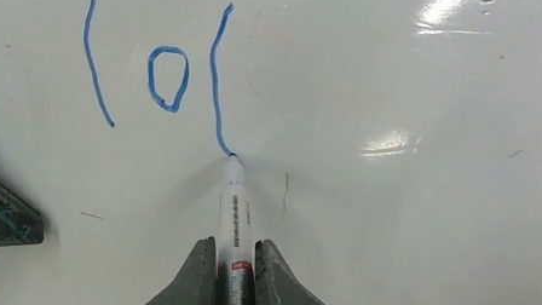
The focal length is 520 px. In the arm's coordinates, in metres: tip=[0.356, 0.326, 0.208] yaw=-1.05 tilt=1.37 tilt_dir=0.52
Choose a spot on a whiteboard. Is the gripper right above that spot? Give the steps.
Whiteboard: at (485, 64)
Spot straight below the gripper: (237, 249)
Gap right in the picture: about 0.094 m
Gap up in the picture: about 0.080 m
Picture right, in the arm's axes = (cos(yaw), sin(yaw)) = (cos(-1.05), sin(-1.05)) = (0.498, -0.867)
Picture up, in the arm's axes = (-sin(yaw), cos(yaw)) = (0.867, 0.498)
Move = gap right * picture right + gap up * picture up = 0.094 * (0.498, -0.867) + 0.080 * (0.867, 0.498) = (0.116, -0.042) m
New position = tip + move = (0.356, 0.326) + (0.116, -0.042) = (0.472, 0.284) m
Length of the move = sqrt(0.116^2 + (-0.042)^2) = 0.123 m
Lined up (within 0.02 m)? 0.123 >= 0.02, so no
